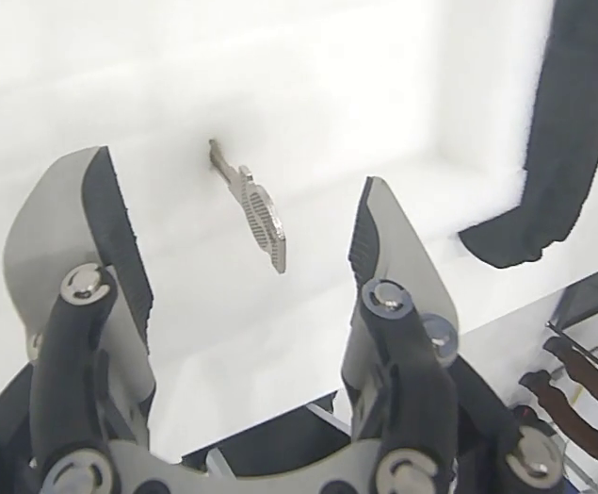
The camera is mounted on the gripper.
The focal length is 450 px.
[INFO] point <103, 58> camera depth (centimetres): 11.8
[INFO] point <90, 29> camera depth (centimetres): 11.2
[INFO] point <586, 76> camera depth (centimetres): 22.2
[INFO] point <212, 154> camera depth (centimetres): 15.2
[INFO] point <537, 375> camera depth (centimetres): 269.8
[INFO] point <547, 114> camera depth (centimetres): 23.5
